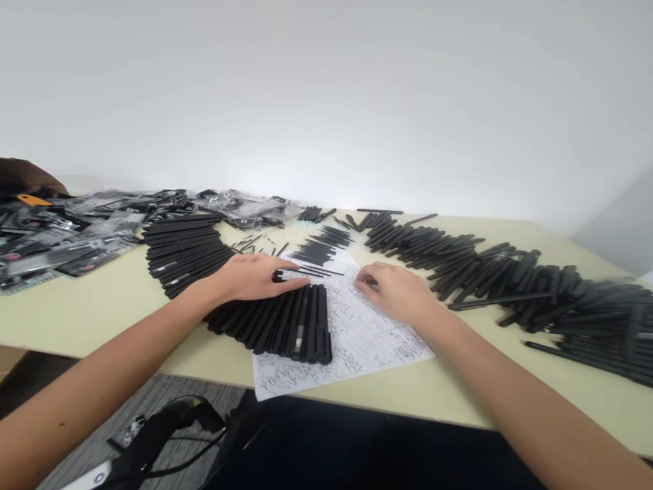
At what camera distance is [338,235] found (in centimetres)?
52.7

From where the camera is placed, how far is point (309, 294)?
32.5 centimetres

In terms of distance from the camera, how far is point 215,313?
0.935 ft

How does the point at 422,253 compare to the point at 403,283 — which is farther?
the point at 422,253

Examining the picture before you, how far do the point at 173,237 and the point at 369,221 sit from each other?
0.49 meters

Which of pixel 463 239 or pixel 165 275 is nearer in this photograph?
pixel 165 275

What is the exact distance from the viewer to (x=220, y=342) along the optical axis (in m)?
0.26

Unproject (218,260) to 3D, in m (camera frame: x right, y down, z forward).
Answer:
(-0.205, 0.039, 0.386)

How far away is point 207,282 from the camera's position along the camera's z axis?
0.863ft

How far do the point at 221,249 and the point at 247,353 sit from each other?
0.27 meters

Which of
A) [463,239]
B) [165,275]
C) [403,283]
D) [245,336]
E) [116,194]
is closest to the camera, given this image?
[245,336]

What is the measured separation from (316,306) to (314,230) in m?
0.29

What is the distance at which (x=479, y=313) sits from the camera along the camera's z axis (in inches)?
13.40

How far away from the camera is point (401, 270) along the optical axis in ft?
1.03

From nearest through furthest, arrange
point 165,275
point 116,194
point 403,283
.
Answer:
point 403,283
point 165,275
point 116,194

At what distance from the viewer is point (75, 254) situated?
14.71 inches

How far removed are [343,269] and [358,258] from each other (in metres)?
0.05

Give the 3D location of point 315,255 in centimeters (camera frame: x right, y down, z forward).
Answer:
(-2.4, 2.9, 44.5)

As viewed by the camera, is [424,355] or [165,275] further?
[165,275]

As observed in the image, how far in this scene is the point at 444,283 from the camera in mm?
384

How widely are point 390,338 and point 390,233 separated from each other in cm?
32.1

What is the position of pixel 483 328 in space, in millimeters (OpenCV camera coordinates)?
(212, 152, 318)

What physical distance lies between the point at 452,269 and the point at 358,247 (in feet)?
0.59
